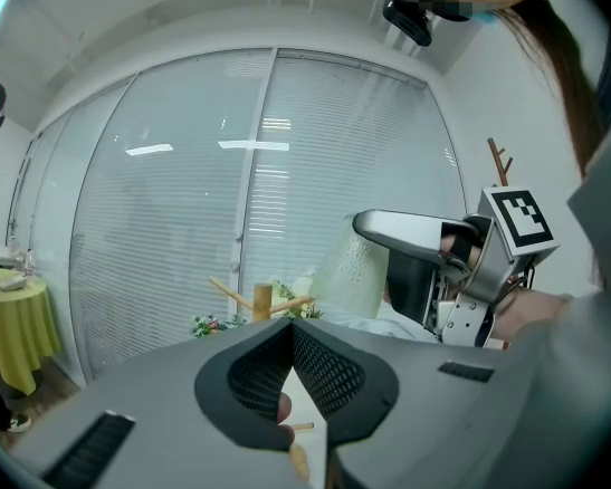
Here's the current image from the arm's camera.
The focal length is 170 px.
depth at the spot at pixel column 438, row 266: 13 cm
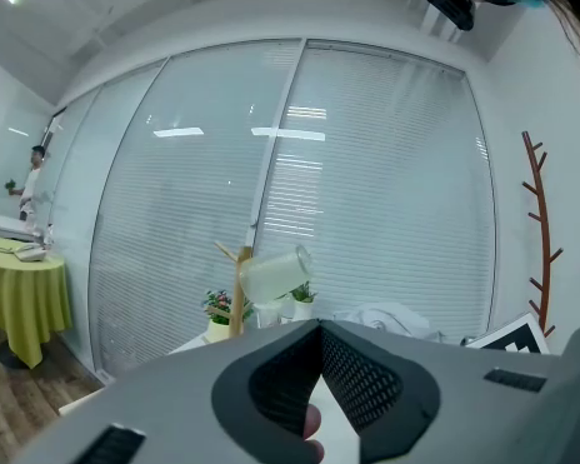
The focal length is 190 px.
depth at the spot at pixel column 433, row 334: 44 cm
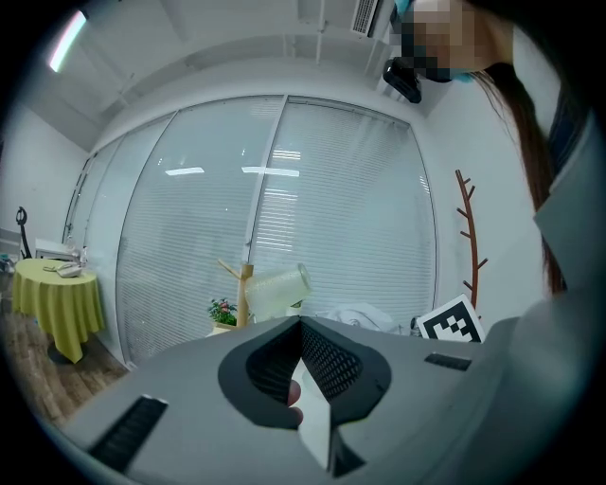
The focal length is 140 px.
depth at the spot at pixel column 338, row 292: 64 cm
